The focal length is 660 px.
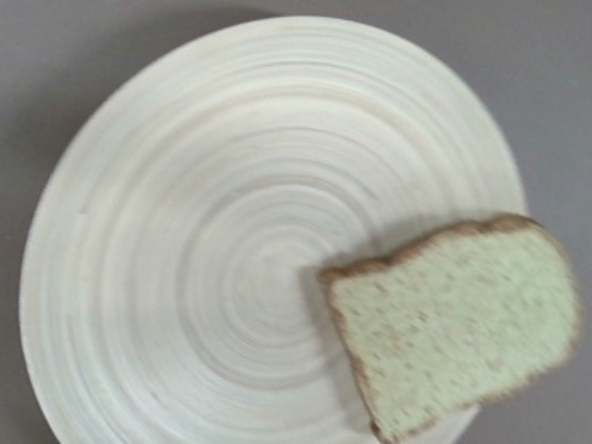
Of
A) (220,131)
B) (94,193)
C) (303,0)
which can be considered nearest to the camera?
(94,193)

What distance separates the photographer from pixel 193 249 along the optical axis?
0.374 metres

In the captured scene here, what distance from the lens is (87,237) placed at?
33.5cm

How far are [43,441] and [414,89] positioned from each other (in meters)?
0.298

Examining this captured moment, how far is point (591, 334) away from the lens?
52.4 centimetres

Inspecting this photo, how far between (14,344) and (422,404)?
24.8 centimetres

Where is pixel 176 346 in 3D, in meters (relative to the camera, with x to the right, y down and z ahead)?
(-0.070, 0.073, 0.379)

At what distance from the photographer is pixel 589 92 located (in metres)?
0.476

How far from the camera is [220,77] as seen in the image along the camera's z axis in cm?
34.2

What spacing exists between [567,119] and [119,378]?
0.346 metres

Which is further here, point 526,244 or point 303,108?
point 526,244

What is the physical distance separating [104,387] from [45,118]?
14.9cm

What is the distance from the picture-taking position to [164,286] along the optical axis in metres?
0.370

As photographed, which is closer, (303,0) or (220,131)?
(220,131)

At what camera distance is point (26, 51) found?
1.089 ft

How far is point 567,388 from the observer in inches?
20.73

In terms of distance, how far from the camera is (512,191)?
0.415 meters

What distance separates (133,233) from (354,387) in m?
0.178

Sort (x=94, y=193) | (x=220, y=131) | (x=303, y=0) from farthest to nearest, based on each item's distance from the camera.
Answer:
(x=303, y=0) → (x=220, y=131) → (x=94, y=193)

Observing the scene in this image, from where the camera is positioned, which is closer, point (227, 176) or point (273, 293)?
point (227, 176)

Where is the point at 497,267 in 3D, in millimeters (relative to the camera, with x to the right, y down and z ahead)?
(120, 28, 403)

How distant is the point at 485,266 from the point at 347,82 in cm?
13.7

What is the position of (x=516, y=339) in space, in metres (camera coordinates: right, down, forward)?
(0.135, 0.073, 0.411)
